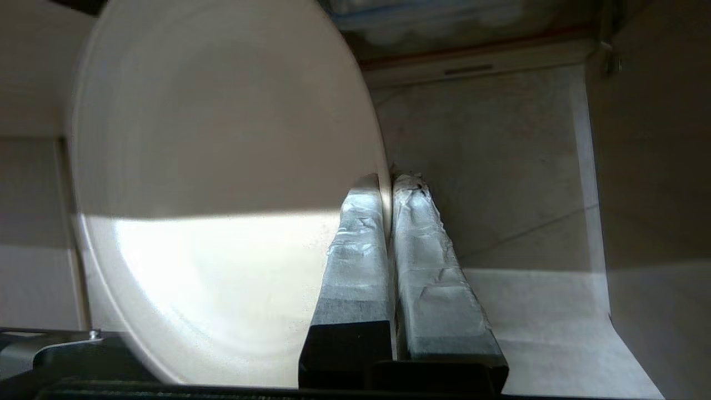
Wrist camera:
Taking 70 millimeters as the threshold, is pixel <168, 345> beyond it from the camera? Yep
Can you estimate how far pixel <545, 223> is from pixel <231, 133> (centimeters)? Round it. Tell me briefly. Measured point to point, pixel <231, 133> and pixel <545, 223> are 60 centimeters apart.
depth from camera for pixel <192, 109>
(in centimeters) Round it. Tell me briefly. Along the camera's viewing axis, pixel <192, 109> is 17 centimeters out.
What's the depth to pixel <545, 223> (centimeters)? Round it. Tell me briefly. Pixel <545, 223> lies at roughly 62 centimeters from the camera.
